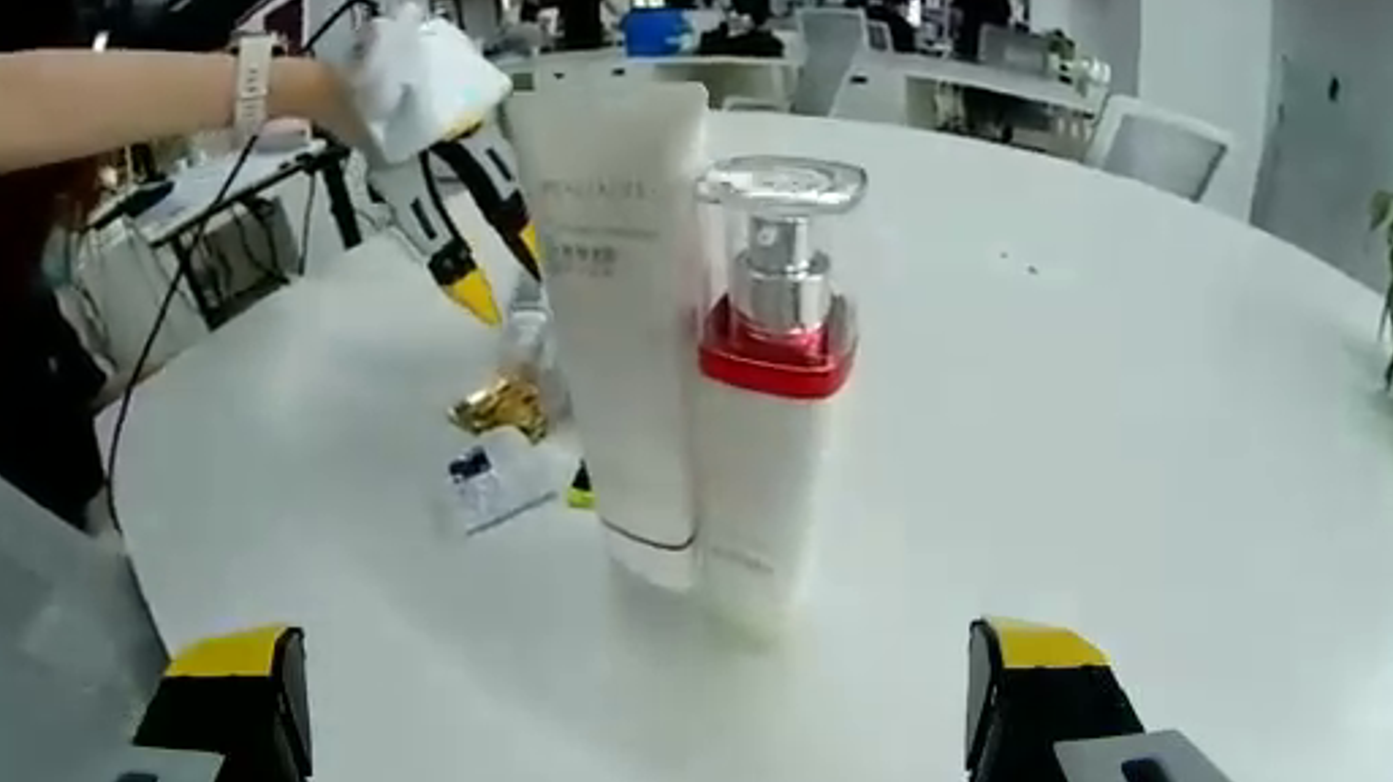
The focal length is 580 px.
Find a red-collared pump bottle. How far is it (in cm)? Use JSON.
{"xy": [780, 335], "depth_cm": 13.3}
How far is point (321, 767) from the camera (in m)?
0.162
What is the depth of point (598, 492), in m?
0.208
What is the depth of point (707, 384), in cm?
14.5
